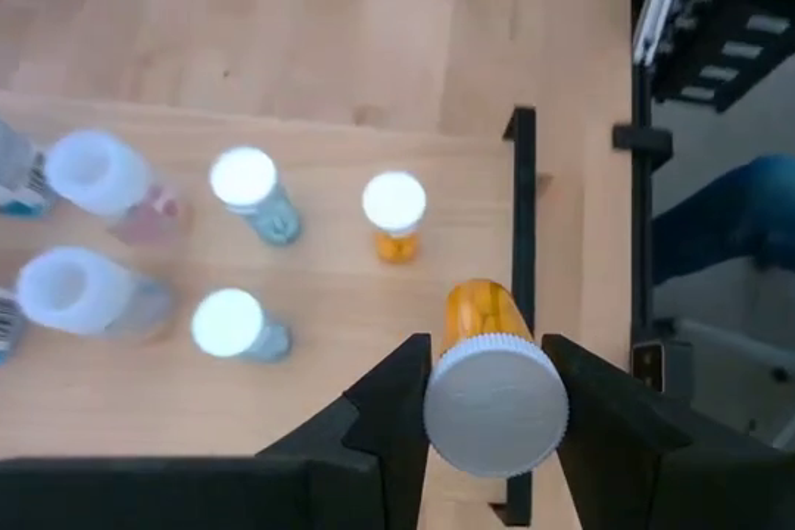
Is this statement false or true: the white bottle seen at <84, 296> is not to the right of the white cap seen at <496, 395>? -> true
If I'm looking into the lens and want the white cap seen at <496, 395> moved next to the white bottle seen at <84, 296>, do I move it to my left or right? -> right
